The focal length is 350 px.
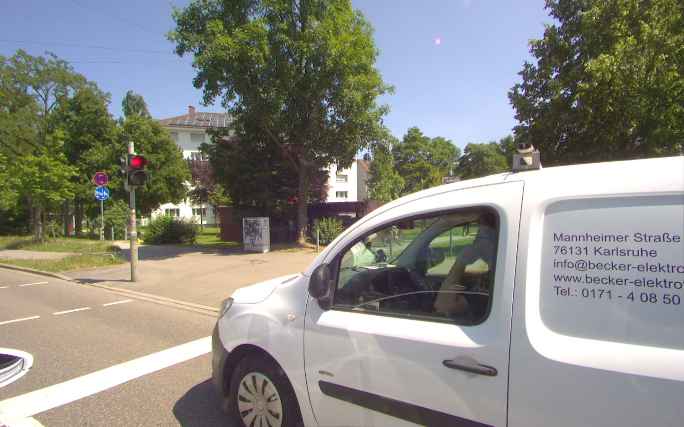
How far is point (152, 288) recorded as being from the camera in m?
7.80

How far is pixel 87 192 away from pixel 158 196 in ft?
22.4

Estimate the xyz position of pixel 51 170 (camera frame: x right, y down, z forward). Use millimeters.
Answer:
(-15229, -2469, 18277)

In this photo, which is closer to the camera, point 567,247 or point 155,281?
point 567,247

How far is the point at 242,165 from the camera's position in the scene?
671 inches

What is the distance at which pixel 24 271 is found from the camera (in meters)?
10.6

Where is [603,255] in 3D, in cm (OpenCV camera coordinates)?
(102, 13, 137)

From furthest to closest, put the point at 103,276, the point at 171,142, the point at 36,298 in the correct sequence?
the point at 171,142 > the point at 103,276 > the point at 36,298

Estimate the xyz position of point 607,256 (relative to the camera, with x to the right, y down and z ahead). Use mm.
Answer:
(1038, 136, 1367)

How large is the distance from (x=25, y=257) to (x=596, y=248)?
17.5 meters

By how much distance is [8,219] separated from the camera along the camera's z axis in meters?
33.0

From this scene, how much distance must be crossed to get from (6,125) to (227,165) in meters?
21.8

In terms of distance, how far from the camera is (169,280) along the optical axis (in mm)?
8581

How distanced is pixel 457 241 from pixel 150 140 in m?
32.8

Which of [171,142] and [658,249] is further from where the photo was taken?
[171,142]

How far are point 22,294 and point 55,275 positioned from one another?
8.69 ft

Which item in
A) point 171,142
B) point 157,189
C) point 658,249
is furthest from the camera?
point 171,142

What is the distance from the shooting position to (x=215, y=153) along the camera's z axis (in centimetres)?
1625

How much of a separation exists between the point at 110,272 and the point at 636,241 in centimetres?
1167

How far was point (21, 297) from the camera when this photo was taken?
6.97 metres

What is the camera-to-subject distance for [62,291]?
767 centimetres

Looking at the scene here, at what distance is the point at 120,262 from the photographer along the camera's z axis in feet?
37.5

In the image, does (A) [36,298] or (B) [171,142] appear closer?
(A) [36,298]
